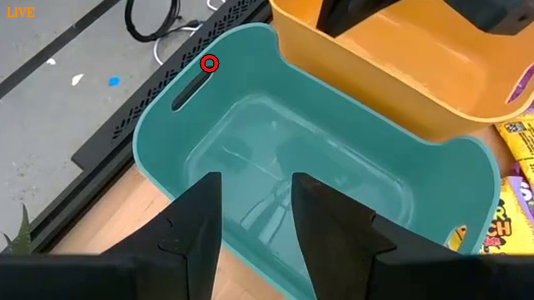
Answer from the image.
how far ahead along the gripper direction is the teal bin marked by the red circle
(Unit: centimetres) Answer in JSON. {"value_cm": 15.6}
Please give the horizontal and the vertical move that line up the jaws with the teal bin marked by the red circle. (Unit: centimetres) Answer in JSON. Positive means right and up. {"right_cm": -2.9, "up_cm": 1.6}
